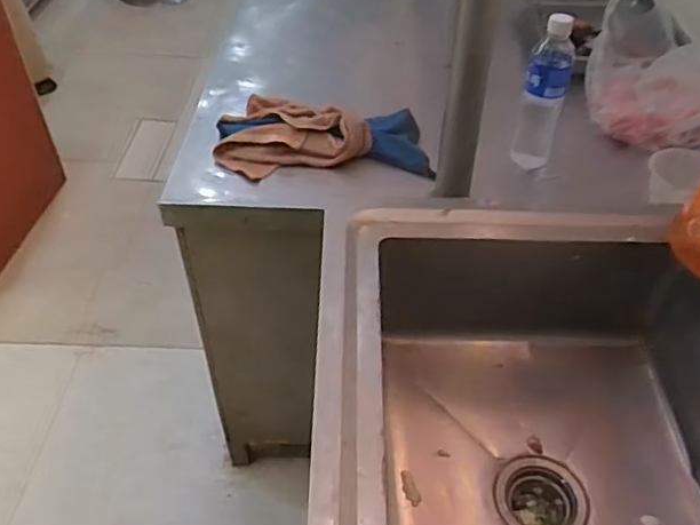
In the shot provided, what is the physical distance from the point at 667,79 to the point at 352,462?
2.634ft

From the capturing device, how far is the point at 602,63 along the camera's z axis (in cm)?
109.0

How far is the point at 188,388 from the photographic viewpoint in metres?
1.49

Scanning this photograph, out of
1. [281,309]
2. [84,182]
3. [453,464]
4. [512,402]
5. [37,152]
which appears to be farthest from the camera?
[84,182]

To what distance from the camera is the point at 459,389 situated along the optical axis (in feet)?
2.90

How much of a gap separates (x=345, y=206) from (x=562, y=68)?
1.249 ft

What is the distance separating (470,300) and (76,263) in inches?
57.68

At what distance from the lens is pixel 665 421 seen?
838 mm

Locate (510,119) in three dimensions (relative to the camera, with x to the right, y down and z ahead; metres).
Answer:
(0.254, -0.226, 1.021)

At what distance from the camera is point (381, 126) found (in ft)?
3.41

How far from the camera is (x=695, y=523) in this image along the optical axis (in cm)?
73.9

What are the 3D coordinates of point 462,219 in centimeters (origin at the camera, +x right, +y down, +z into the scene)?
(14.9, -5.7, 85.3)

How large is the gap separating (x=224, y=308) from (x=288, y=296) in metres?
0.12

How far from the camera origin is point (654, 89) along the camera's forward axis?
3.300ft

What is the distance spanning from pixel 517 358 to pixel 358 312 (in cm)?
31.5

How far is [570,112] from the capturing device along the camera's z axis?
114.9 cm

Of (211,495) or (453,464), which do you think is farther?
(211,495)

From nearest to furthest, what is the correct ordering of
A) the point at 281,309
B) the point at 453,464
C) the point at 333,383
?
the point at 333,383
the point at 453,464
the point at 281,309

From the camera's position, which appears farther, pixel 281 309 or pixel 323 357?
pixel 281 309

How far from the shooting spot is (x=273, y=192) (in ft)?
3.14

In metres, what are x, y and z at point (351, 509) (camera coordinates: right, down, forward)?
(0.002, 0.215, 0.563)

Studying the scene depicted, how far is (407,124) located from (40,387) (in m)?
1.02

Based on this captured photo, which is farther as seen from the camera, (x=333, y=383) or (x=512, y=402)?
(x=512, y=402)
